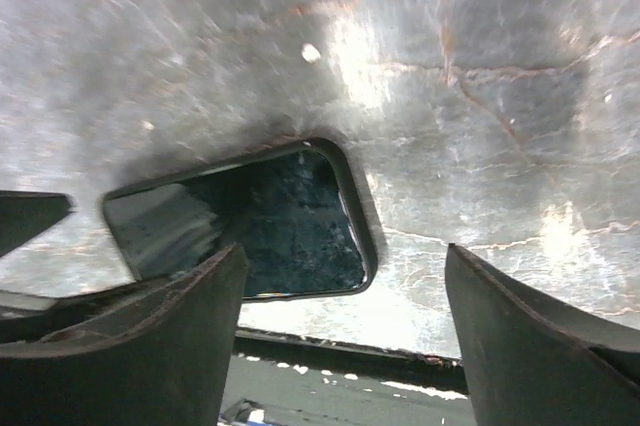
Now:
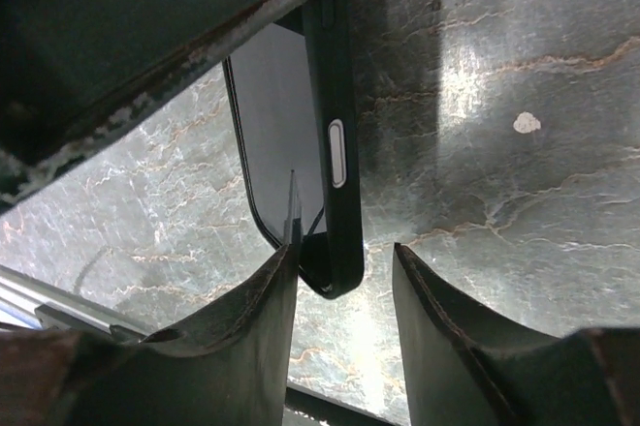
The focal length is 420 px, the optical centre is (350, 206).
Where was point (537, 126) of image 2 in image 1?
[317, 54]
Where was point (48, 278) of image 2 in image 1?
out of view
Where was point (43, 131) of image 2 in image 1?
moved
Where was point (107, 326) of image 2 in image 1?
out of view
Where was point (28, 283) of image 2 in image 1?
out of view
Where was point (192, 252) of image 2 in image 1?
hidden
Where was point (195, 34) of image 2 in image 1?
moved
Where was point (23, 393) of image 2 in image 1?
on the gripper
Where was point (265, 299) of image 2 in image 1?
on the gripper
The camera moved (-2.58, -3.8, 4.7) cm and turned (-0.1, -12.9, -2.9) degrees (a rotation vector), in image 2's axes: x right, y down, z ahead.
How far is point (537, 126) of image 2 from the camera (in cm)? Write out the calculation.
Same point in image 1: (317, 54)
Lens distortion: small
With the camera's turn undone = (317, 54) rotated by (0.1, 12.9, 2.9) degrees = (420, 53)
Parallax in x = 420 - 537 = -117 px
Pixels from centre = 420 - 350 = 70 px
Depth = (focal length * move right - pixels from centre * move ahead) / parallax = (420 * (-2.58) - 70 * 4.7) / (-117) = (-1083.6 - 329) / (-117) = -1412.6 / (-117) = 12.1 cm
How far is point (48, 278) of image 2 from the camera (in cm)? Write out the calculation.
Same point in image 1: out of view, so can't triangulate
Depth ~ 41.2 cm
